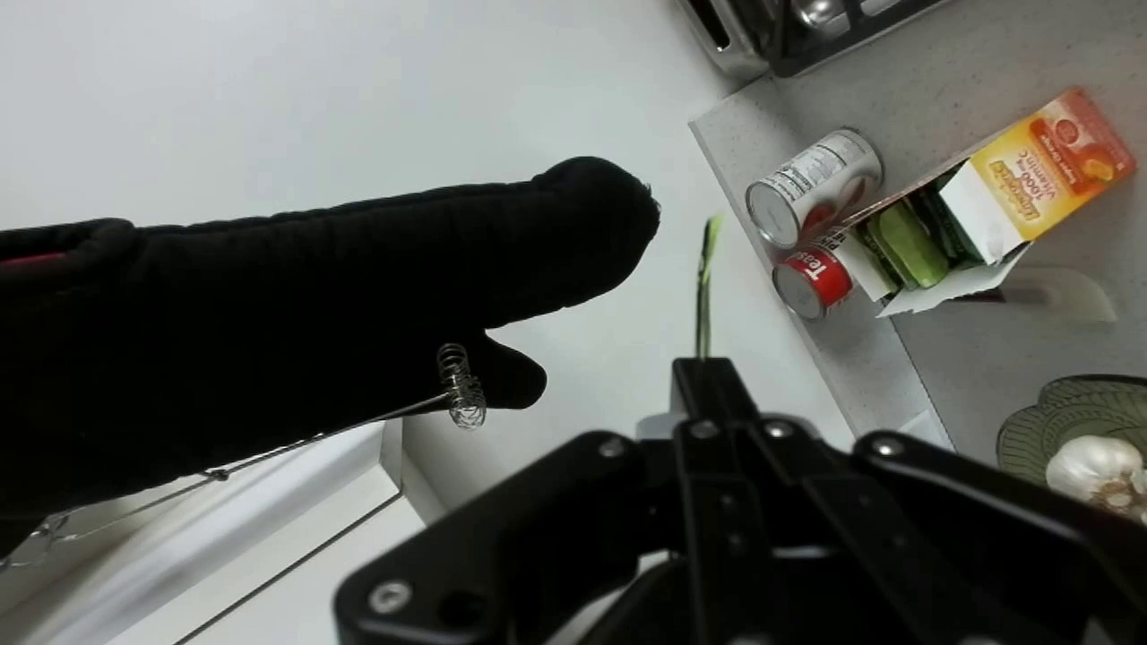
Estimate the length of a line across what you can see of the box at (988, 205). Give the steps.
Real span ≈ 7.6 cm
Opposite edges: (959, 155), (1019, 259)
Apparent span = sqrt((1019 - 959)^2 + (259 - 155)^2) = 120 px
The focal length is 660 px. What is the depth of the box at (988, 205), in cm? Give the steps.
Distance from the camera = focal length * real span / apparent span = 660 * 7.6 / 120 = 41.8 cm
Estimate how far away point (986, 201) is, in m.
0.413
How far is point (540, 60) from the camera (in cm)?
65.5
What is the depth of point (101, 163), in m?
0.565
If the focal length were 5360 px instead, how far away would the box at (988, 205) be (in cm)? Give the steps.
Distance from the camera = focal length * real span / apparent span = 5360 * 7.6 / 120 = 339.5 cm
